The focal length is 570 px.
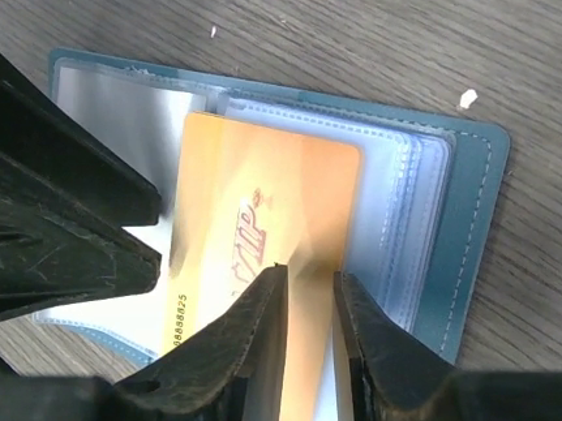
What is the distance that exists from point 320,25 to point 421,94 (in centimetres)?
3.5

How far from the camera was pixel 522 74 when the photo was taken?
13.1 cm

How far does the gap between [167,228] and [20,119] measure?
54 millimetres

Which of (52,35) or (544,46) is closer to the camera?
(544,46)

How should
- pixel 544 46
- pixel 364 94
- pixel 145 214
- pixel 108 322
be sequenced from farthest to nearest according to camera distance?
1. pixel 108 322
2. pixel 145 214
3. pixel 364 94
4. pixel 544 46

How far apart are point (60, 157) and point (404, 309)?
108mm

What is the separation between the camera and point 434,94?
0.467ft

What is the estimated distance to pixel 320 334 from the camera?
158 millimetres

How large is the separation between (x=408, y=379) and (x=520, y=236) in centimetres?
7.5

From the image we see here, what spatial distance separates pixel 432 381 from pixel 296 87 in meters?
0.105

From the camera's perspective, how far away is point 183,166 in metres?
0.171

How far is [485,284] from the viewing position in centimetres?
14.2

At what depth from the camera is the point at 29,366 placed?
24.6 centimetres

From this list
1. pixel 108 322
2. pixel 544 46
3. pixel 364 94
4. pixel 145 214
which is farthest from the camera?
pixel 108 322

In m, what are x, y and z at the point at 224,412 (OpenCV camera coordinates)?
(-0.007, 0.024, 0.067)

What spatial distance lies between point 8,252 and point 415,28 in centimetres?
11.8

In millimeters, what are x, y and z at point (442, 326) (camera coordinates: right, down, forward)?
(43, 30, 145)

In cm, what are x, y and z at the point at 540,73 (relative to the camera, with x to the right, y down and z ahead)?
(6.1, -3.2, 12.9)

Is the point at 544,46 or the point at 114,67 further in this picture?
the point at 114,67

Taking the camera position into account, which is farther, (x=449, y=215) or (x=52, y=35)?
(x=52, y=35)

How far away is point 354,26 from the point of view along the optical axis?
15.1cm

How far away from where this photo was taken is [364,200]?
0.146 meters

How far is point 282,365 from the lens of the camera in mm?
152
